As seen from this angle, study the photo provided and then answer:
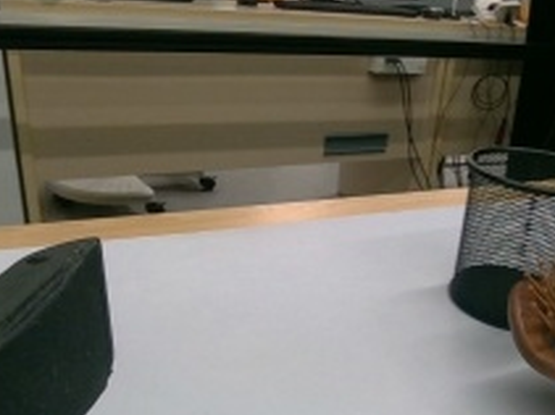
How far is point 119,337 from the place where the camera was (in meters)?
0.33

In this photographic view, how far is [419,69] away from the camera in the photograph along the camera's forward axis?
64.77 inches

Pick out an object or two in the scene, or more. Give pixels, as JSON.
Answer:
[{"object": "mesh cup", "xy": [527, 232]}]

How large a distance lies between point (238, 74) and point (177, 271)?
116.3cm

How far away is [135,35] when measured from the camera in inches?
42.99

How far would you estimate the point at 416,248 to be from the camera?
0.47m

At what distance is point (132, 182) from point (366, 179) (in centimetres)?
84.3

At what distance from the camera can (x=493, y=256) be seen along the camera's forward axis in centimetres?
34.8

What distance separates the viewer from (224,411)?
0.911 feet

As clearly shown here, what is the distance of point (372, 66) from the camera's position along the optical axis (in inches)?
63.52

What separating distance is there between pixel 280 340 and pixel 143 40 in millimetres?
898

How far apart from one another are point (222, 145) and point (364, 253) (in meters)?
1.16

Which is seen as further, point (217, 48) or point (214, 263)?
point (217, 48)

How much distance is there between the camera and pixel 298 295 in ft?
1.27

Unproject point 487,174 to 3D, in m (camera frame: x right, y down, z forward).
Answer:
(0.126, -0.020, 0.335)

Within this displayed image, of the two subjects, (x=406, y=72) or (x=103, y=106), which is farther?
(x=406, y=72)

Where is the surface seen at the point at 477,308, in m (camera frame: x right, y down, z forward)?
(0.131, 0.066, 0.364)

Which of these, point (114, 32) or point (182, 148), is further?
point (182, 148)
